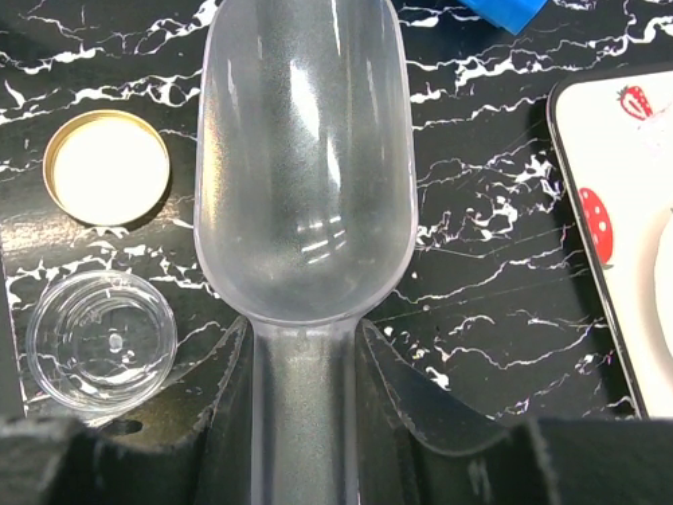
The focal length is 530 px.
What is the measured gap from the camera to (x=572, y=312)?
0.44 metres

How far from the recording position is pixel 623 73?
49.9cm

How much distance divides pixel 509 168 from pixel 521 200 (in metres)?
0.03

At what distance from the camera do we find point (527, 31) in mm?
493

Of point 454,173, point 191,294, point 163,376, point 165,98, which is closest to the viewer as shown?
point 163,376

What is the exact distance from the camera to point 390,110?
146 millimetres

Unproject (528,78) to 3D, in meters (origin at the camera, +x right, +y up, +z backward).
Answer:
(0.172, 0.156, -0.482)

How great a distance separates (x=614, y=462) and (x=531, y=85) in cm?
50.2

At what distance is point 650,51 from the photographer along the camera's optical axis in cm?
52.4

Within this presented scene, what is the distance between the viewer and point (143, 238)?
1.221ft

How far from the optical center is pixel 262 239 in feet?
0.45

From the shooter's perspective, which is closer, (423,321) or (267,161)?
(267,161)

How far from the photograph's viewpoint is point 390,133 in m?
0.14

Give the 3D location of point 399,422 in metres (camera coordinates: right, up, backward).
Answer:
(0.009, -0.025, -0.078)

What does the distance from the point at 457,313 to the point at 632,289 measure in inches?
6.32

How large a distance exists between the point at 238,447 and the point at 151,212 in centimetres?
31.4

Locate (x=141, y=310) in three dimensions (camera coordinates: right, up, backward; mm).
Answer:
(-137, -41, -361)

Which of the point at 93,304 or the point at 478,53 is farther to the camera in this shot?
the point at 478,53

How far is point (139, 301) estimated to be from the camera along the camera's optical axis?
361 mm

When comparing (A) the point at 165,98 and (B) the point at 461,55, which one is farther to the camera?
(B) the point at 461,55

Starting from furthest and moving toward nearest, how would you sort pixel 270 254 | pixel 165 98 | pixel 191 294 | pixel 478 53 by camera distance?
1. pixel 478 53
2. pixel 165 98
3. pixel 191 294
4. pixel 270 254

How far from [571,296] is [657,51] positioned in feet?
0.89
